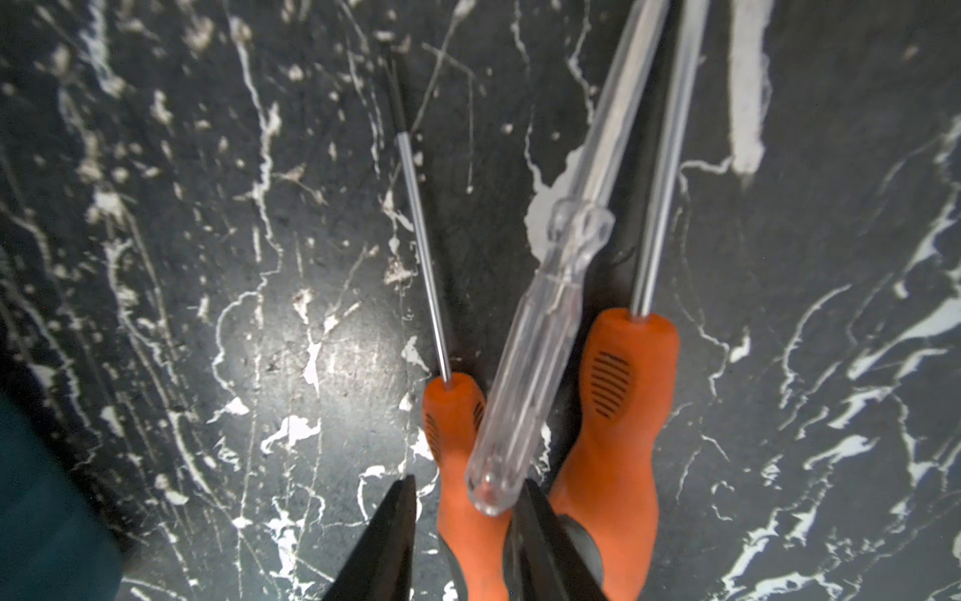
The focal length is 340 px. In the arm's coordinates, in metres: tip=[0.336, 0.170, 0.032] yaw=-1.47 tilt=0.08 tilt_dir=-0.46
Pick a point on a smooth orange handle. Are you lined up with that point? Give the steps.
Smooth orange handle: at (605, 493)
Going straight down, the gripper lands at: (469, 496)
Offset right in the picture ~ 0.038 m
Offset up in the picture ~ 0.004 m
Picture right, in the arm's axes = (cos(yaw), sin(yaw)) = (cos(-1.47), sin(-1.47)) = (0.101, -0.995)
Picture up, in the arm's axes = (-sin(yaw), cos(yaw)) = (0.995, 0.101)
Move = offset right * picture right + offset up * picture up = 0.038 * (0.101, -0.995) + 0.004 * (0.995, 0.101) = (0.008, -0.037) m
Target = tip + move = (0.336, 0.170) + (0.008, -0.037) = (0.344, 0.133) m
Length of the move = sqrt(0.008**2 + (-0.037)**2) = 0.038 m
Lined up (within 0.02 m)? 0.038 >= 0.02, so no
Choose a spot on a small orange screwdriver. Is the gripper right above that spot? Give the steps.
Small orange screwdriver: at (455, 393)
Going straight down, the gripper lands at: (469, 496)
Offset right in the picture ~ -0.003 m
Offset up in the picture ~ 0.025 m
Picture right, in the arm's axes = (cos(yaw), sin(yaw)) = (cos(-1.47), sin(-1.47)) = (0.101, -0.995)
Picture up, in the arm's axes = (-sin(yaw), cos(yaw)) = (0.995, 0.101)
Move = offset right * picture right + offset up * picture up = -0.003 * (0.101, -0.995) + 0.025 * (0.995, 0.101) = (0.025, 0.006) m
Target = tip + move = (0.336, 0.170) + (0.025, 0.006) = (0.361, 0.176) m
Length of the move = sqrt(0.025**2 + 0.006**2) = 0.026 m
Lined up (within 0.02 m)? 0.026 >= 0.02, so no
